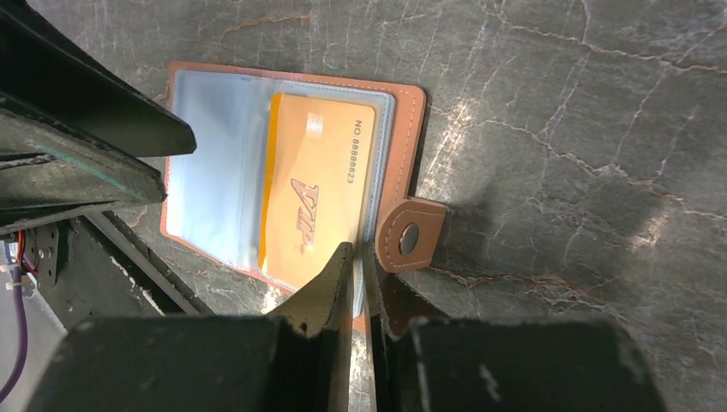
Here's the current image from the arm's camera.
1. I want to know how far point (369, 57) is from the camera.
around 0.147 metres
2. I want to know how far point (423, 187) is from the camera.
around 0.141 metres
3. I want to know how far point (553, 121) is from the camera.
around 0.116 metres
